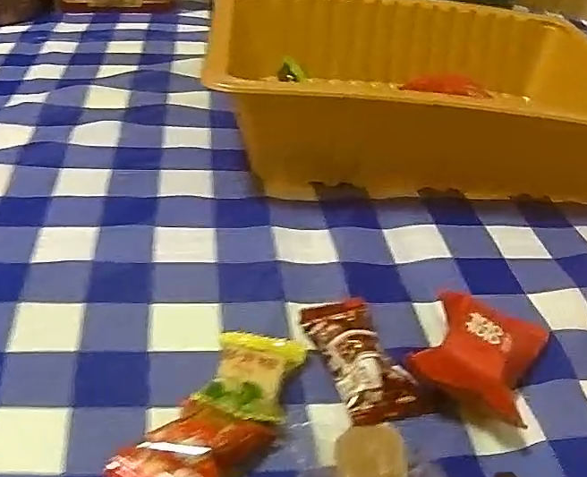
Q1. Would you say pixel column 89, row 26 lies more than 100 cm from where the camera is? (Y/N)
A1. N

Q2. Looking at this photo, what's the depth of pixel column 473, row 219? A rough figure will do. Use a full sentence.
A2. The camera is separated from pixel column 473, row 219 by 34 cm.

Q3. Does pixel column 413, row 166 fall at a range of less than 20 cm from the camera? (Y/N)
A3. N

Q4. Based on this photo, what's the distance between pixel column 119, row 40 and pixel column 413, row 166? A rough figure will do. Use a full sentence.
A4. A string stretched from pixel column 119, row 40 to pixel column 413, row 166 would measure 30 cm.

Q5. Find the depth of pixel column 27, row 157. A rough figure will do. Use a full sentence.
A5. From the viewpoint of this photo, pixel column 27, row 157 is 35 cm away.

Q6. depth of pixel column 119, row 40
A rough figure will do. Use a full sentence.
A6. Pixel column 119, row 40 has a depth from the camera of 53 cm.

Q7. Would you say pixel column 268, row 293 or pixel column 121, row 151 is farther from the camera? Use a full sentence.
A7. Between pixel column 268, row 293 and pixel column 121, row 151, the greater distance from the camera belongs to pixel column 121, row 151.

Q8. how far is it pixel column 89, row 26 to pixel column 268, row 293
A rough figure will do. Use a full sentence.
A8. The vector from pixel column 89, row 26 to pixel column 268, row 293 has a length of 39 cm.

